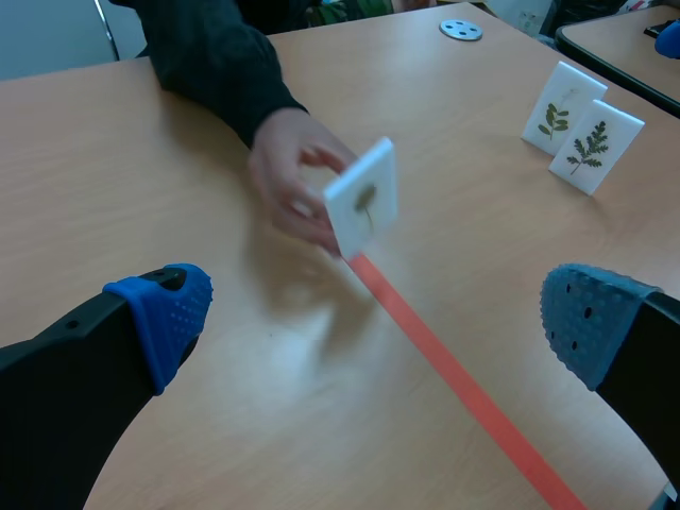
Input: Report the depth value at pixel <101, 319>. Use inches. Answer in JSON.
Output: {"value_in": 3.0}
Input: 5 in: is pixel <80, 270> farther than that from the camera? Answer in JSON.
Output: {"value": true}
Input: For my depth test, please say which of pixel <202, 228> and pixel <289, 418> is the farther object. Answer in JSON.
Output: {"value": "pixel <202, 228>"}
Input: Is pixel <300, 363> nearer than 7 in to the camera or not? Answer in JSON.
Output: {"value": false}
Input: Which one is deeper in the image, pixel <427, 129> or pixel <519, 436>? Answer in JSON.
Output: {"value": "pixel <427, 129>"}
